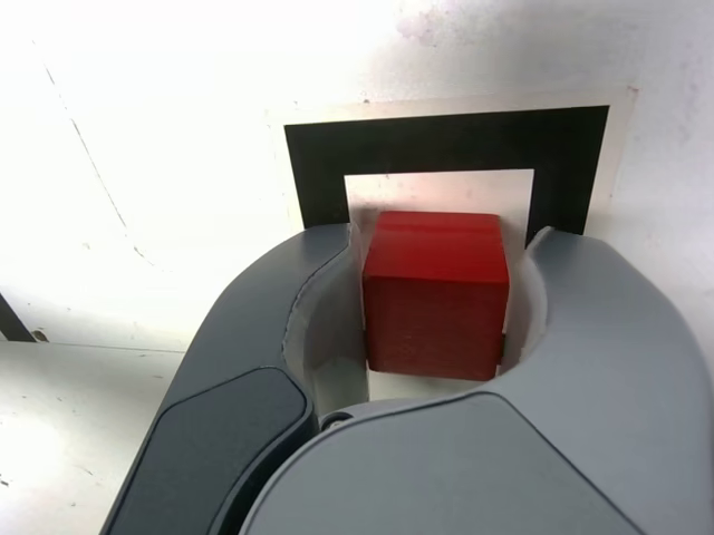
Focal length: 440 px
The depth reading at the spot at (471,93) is 12.7 cm.
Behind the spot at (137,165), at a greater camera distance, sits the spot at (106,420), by 11.3 cm.
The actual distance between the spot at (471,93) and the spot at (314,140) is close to 5.1 cm.
